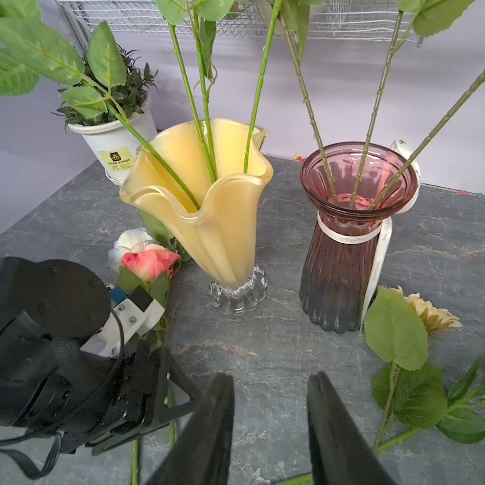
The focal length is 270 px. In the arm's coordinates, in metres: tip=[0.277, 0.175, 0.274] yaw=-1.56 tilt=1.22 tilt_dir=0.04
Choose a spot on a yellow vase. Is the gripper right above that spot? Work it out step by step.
Yellow vase: at (216, 229)
Spot straight below the gripper: (288, 470)
Error right in the image ≈ -0.057 m
Error up in the image ≈ 0.151 m
Image right, in the arm's axes = (cos(yaw), sin(yaw)) = (cos(-1.56), sin(-1.56)) = (0.011, -1.000)
Image up, in the arm's axes = (-sin(yaw), cos(yaw)) = (1.000, 0.011)
Move = error right × image right + error up × image up = -0.057 × (0.011, -1.000) + 0.151 × (1.000, 0.011) = (0.150, 0.059) m
Target = tip + move = (0.277, 0.175) + (0.150, 0.059) = (0.427, 0.234) m
Length of the move = √(0.150² + 0.059²) = 0.161 m
Lined up (within 0.02 m)? 0.161 ≥ 0.02, so no
